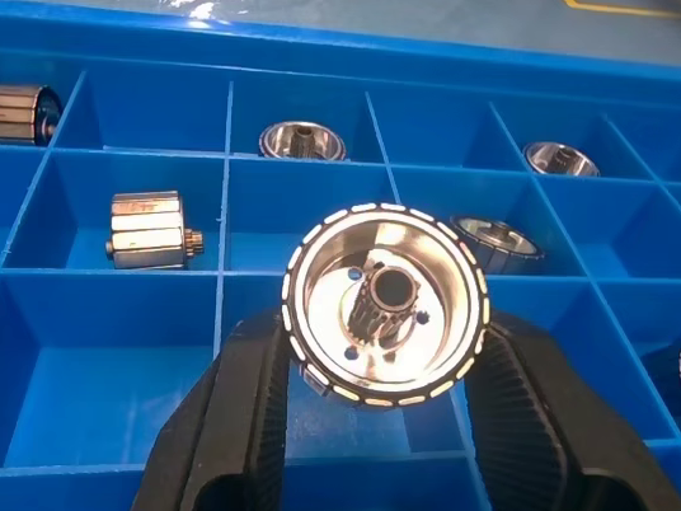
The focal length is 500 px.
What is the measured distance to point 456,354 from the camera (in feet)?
0.267

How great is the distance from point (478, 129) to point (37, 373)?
0.626 ft

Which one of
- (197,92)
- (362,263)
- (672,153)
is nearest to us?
(362,263)

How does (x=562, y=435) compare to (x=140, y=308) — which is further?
(x=140, y=308)

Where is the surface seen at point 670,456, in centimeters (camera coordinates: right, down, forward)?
(7.8, 4.8, 12.2)

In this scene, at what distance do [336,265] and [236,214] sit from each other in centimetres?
9.3

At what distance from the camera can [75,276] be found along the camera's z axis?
0.413 feet

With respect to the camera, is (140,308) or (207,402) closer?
(207,402)

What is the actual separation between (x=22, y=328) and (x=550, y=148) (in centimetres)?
20.8

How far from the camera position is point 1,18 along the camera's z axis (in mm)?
164

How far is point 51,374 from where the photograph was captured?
14.2cm

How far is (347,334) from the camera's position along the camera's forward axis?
86mm

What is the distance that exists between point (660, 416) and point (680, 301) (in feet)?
0.191

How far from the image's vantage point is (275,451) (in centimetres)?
7.0

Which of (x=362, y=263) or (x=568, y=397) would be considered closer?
(x=568, y=397)

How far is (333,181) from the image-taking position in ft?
0.571

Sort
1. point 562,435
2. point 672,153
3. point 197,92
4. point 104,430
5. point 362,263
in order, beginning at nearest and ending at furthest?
point 562,435 → point 362,263 → point 104,430 → point 197,92 → point 672,153

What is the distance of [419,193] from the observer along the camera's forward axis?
18.2 cm

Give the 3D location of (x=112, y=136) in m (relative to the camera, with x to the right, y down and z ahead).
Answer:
(-0.092, -0.048, 0.198)

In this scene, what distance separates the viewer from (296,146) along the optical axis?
19.5 cm

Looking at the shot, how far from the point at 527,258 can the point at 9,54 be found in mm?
191

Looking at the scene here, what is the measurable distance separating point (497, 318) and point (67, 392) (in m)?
0.121

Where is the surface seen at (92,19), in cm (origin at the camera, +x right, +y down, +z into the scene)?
(-8.6, -8.2, 17.0)
